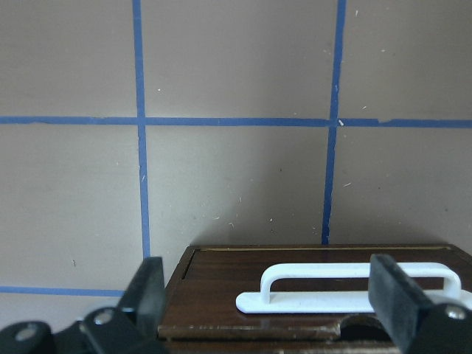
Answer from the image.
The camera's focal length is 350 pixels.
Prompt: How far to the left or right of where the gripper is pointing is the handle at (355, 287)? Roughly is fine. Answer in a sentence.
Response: The lateral shift required before the jaws line up with the handle at (355, 287) is 94 millimeters to the right.

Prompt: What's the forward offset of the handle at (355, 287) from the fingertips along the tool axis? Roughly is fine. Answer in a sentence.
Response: Looking down the gripper's axis, the fingertips are behind the handle at (355, 287) by 159 millimeters.

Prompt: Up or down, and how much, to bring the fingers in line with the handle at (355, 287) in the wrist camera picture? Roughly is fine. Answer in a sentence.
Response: In the wrist camera image, the vertical offset of the handle at (355, 287) from the gripper's pointing line is 103 millimeters down.

